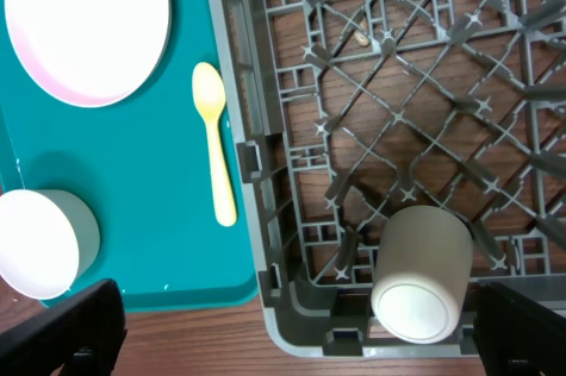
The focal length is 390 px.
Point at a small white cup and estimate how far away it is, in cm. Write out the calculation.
Position in the image: (43, 232)
Endpoints: (42, 190), (42, 299)
Apparent size = 299 - 190 = 109 px
Real size ~ 11.7 cm
Depth = focal length * real size / apparent size = 390 * 11.7 / 109 = 41.9 cm
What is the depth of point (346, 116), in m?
0.345
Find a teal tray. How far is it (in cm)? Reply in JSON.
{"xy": [119, 154], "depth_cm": 41.1}
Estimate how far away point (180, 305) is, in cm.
40.8
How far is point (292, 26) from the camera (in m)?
0.340
